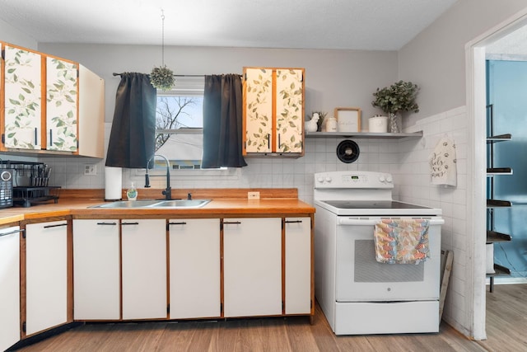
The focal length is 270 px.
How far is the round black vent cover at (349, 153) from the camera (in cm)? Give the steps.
Edge pixels: (347, 139), (347, 163)
Physical size ≈ 25.1 cm
Size in the image = 163 - 139 = 24 px
Depth = focal length × physical size / size in the image = 270 × 25.1 / 24 = 282.4 cm
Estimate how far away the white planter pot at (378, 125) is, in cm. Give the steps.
Edge pixels: (368, 124), (387, 124)
Physical size ≈ 19.0 cm
Size in the image = 387 - 368 = 19 px
Depth = focal length × physical size / size in the image = 270 × 19.0 / 19 = 270.0 cm
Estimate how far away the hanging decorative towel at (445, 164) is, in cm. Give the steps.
Edge pixels: (445, 136), (445, 185)
Physical size ≈ 37.8 cm
Size in the image = 185 - 136 = 49 px
Depth = focal length × physical size / size in the image = 270 × 37.8 / 49 = 208.3 cm
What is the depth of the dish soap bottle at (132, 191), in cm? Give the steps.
Edge pixels: (132, 182), (132, 200)
Physical size ≈ 17.1 cm
Size in the image = 200 - 182 = 18 px
Depth = focal length × physical size / size in the image = 270 × 17.1 / 18 = 256.5 cm
